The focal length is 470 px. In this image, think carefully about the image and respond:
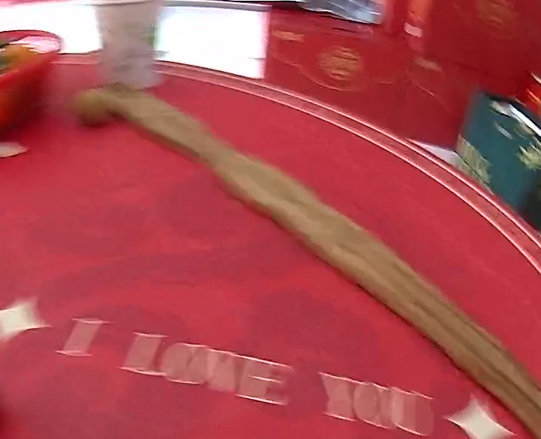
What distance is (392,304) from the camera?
0.649ft

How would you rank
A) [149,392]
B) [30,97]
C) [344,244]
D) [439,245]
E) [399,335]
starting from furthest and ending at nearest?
[30,97] → [439,245] → [344,244] → [399,335] → [149,392]

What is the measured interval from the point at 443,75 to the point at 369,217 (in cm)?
115.3

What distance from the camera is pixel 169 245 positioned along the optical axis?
0.213 m

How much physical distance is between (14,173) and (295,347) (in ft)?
0.644

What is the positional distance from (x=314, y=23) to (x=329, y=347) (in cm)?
128.1

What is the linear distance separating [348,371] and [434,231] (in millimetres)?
118

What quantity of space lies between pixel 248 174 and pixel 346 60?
112.2 centimetres

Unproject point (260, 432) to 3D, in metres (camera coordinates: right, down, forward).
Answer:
(-0.002, 0.071, 0.145)

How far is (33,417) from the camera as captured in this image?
133 mm

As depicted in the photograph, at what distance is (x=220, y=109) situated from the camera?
1.133 feet

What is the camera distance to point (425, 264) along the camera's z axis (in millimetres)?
231

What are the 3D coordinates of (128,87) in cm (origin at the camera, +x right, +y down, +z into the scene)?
(-10.6, -10.7, 34.6)

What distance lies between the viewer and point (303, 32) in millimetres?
1236

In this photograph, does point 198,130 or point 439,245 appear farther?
point 198,130

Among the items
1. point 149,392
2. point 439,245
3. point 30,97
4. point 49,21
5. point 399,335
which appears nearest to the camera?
point 149,392

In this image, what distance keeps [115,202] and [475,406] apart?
0.649 ft

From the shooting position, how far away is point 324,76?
1.295 metres

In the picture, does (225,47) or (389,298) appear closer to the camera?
(389,298)

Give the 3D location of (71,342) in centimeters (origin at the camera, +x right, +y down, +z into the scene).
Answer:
(-7.6, 4.6, 16.2)

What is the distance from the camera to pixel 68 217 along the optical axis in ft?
0.725

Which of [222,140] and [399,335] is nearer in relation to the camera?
[399,335]

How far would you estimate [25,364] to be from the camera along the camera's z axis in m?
0.150
